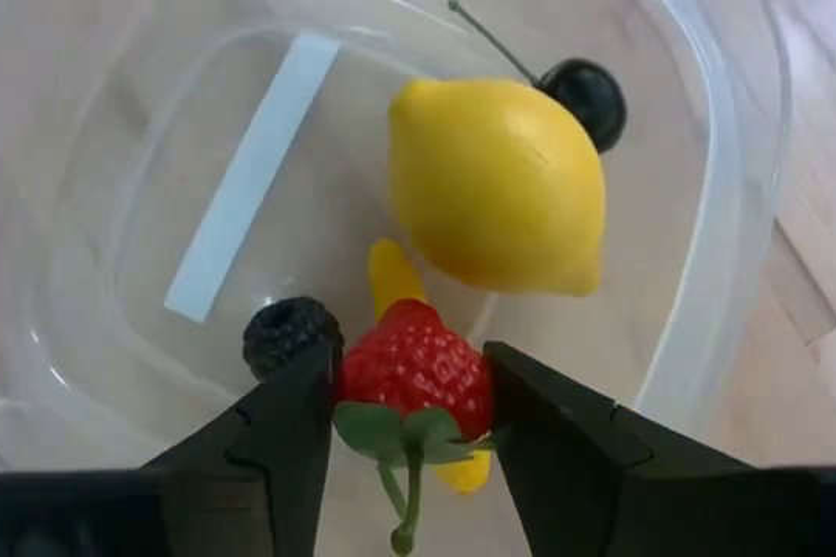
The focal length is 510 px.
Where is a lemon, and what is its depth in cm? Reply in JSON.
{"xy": [496, 178], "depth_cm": 9.8}
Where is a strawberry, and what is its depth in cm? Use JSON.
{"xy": [414, 370], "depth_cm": 9.1}
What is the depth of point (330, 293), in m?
0.139
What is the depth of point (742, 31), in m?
0.148
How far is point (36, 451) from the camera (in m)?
0.138
